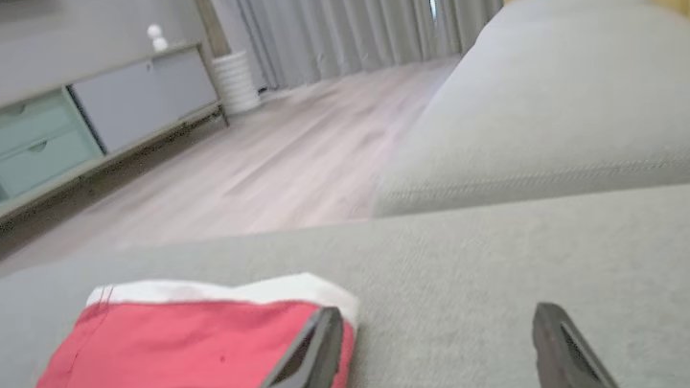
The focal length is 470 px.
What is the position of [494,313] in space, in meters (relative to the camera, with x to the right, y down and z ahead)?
(0.075, 0.059, 0.223)

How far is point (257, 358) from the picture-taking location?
0.20 metres

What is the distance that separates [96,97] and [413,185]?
7.150 feet

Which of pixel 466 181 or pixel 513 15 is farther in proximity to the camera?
pixel 513 15

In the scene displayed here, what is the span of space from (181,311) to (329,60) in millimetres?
3809

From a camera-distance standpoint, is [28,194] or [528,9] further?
[28,194]

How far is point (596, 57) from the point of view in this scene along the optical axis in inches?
28.70

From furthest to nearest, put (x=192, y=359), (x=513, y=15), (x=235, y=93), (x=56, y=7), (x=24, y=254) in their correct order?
(x=235, y=93)
(x=56, y=7)
(x=24, y=254)
(x=513, y=15)
(x=192, y=359)

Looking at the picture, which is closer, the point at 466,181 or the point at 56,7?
the point at 466,181

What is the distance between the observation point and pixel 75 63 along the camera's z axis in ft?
8.92

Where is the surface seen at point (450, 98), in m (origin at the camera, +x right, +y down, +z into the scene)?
(0.171, -0.153, 0.779)

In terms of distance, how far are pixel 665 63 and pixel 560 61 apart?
6.76 inches

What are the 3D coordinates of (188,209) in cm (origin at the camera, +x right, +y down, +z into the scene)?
(-56.3, 6.6, 187.0)

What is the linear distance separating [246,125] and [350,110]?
71.7 cm

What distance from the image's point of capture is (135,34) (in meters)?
3.08

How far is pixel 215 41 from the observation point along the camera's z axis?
3.41 meters

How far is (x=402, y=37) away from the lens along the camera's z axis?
362.7 centimetres

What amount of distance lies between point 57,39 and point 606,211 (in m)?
2.90

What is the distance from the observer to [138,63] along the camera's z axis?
103.00 inches

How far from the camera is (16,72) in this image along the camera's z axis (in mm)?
2459

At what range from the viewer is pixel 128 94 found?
252.9 centimetres

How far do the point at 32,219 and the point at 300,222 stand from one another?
1.56 meters

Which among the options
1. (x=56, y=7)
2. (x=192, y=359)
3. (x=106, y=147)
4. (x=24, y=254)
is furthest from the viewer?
(x=56, y=7)
